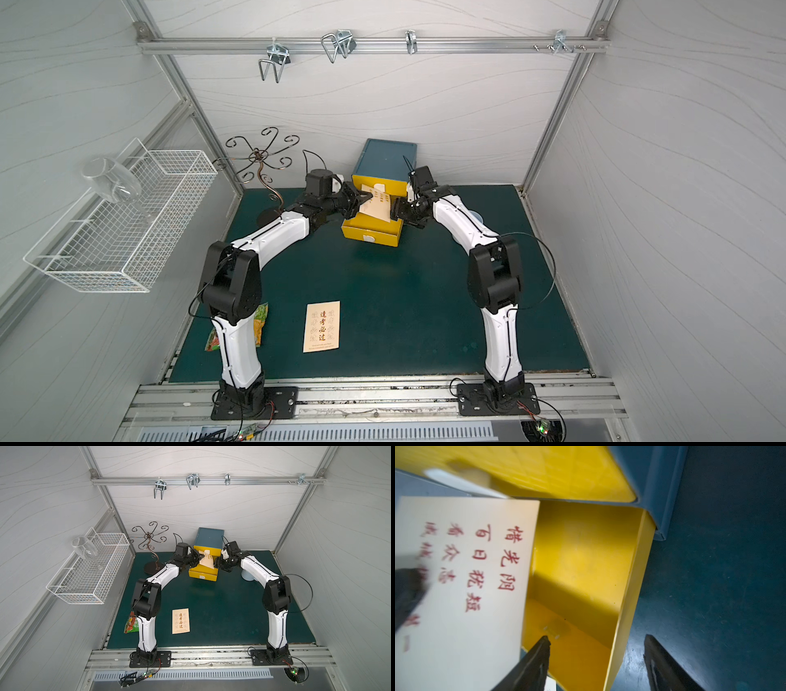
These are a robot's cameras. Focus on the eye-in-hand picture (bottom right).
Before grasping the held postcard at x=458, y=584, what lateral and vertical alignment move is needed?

left by 9.1cm and up by 3.7cm

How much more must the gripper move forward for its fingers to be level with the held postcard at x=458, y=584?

1.4cm

